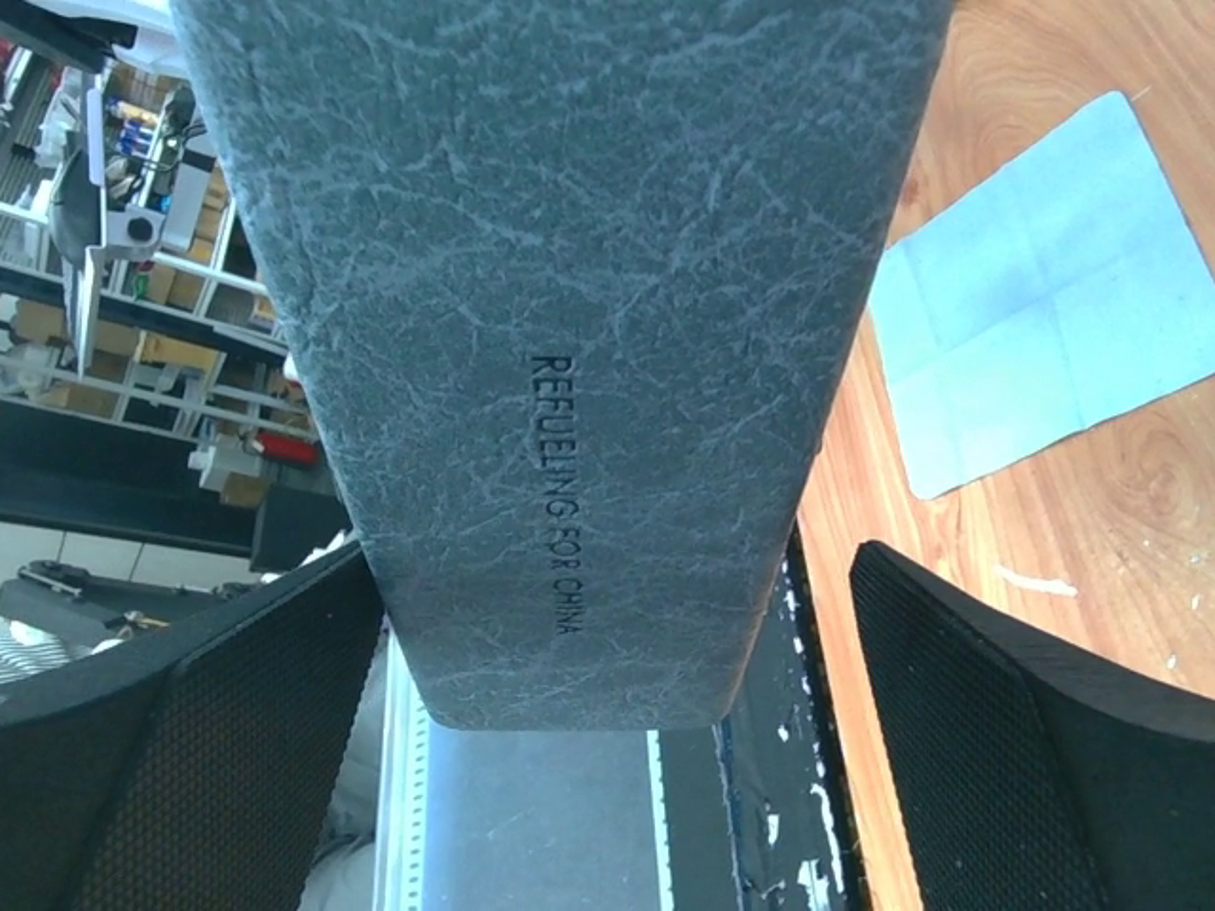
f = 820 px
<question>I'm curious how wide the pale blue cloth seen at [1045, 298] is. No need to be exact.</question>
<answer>14 cm</answer>
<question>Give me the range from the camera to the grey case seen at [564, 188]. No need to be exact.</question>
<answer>7 cm</answer>
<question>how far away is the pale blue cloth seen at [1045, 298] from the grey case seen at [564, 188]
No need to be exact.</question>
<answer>32 cm</answer>
